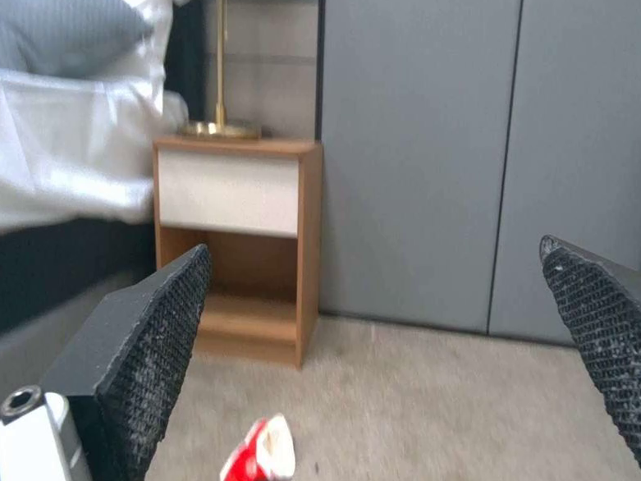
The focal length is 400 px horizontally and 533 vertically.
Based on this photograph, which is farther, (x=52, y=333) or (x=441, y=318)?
(x=441, y=318)

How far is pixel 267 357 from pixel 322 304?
28.1cm

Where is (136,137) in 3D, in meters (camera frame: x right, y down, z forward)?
(-0.423, -0.178, 0.950)

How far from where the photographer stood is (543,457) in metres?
0.745

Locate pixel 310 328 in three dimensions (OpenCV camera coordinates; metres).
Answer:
(-0.026, 0.188, 1.142)

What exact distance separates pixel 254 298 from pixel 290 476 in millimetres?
564

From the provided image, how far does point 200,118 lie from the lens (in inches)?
48.23

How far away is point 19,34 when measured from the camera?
2.666 feet

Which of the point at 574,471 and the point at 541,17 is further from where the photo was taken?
the point at 541,17

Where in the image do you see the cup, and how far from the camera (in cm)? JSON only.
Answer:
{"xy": [258, 460], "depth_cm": 72.7}

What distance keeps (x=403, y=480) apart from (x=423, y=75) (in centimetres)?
77.8

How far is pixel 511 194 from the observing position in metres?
1.099

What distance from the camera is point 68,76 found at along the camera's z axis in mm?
885

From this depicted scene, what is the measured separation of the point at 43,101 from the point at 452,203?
0.973 meters

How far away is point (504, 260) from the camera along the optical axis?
3.755ft

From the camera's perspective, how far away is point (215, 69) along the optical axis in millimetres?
1191

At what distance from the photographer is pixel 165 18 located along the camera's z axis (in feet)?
3.647
